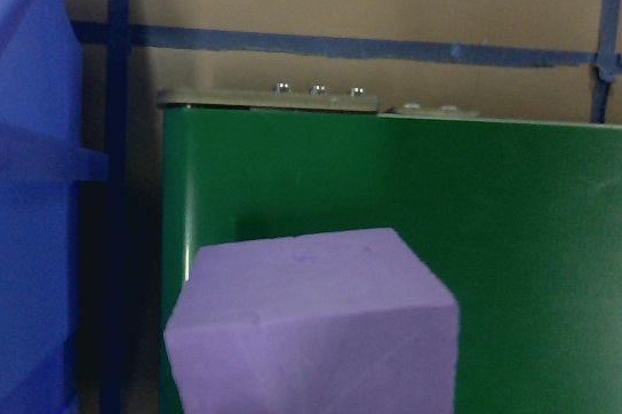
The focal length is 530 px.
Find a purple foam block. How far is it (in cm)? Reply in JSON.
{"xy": [318, 372], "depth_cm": 11.9}
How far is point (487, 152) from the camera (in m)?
0.20
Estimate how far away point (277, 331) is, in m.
0.12
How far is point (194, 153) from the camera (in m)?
0.20
